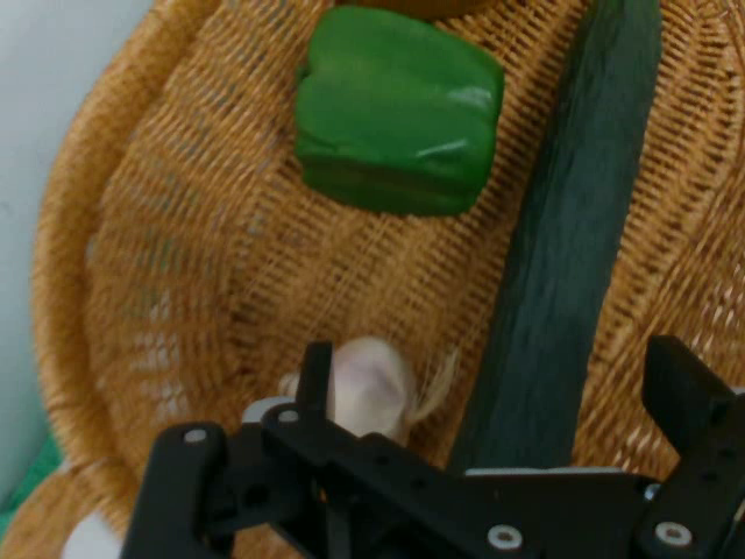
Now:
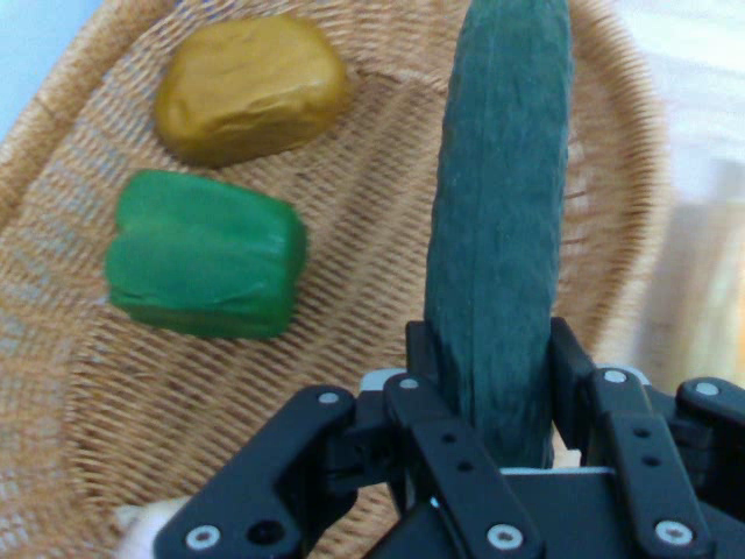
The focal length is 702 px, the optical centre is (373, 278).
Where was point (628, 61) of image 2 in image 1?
out of view
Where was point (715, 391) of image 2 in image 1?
out of view
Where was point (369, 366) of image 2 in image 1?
hidden
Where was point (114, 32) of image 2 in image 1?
out of view
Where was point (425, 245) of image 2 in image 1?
hidden
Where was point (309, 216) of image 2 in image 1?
hidden
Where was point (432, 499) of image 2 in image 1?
on the gripper
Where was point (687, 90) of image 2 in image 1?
out of view
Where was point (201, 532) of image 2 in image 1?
on the gripper
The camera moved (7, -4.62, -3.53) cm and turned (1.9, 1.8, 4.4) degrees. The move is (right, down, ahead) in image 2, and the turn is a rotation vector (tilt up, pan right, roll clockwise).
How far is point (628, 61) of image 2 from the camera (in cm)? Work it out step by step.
Same point in image 1: out of view, so can't triangulate
Estimated depth ~ 31.8 cm
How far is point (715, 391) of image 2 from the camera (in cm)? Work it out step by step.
Same point in image 1: out of view, so can't triangulate
Estimated depth ~ 14.8 cm
